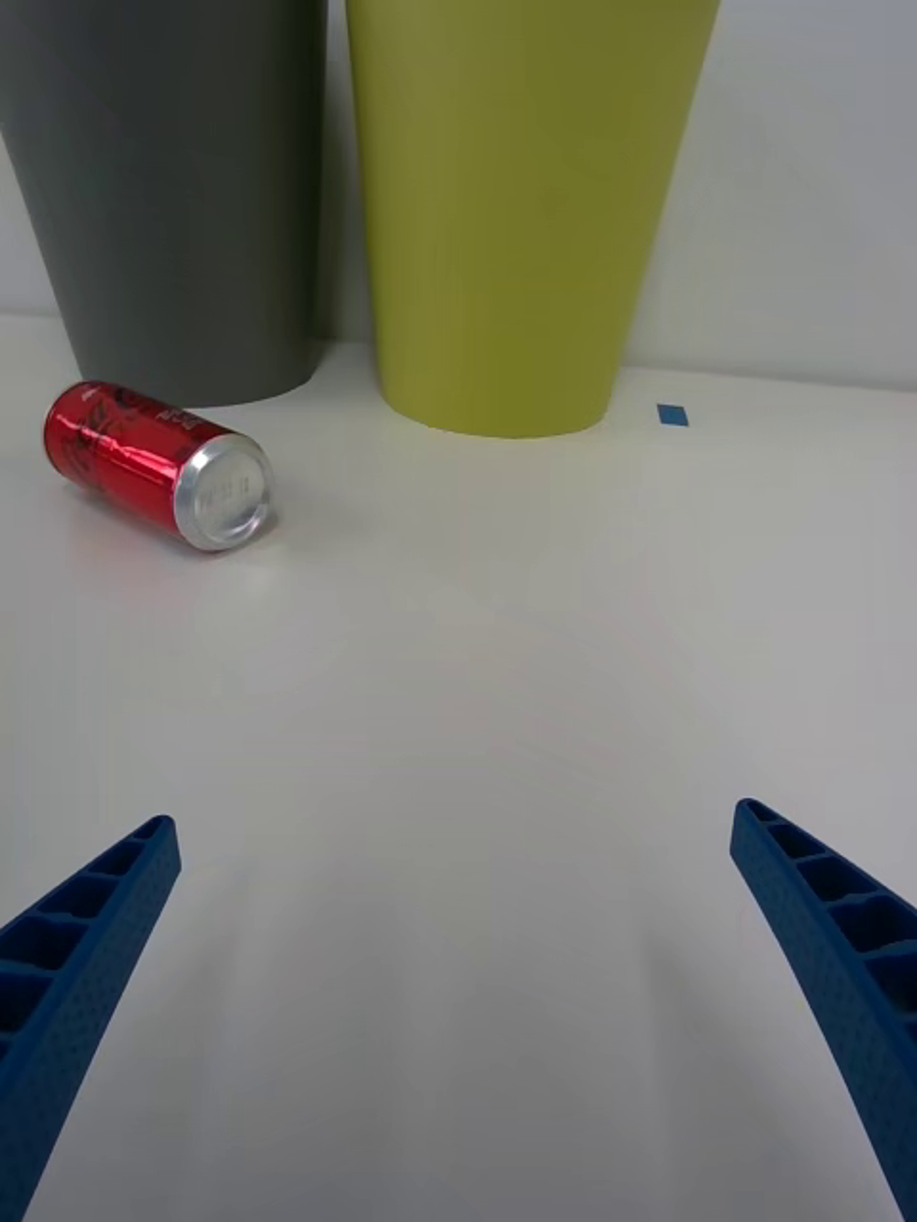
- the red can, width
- 4.8 cm
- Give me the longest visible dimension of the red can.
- 11.0 cm
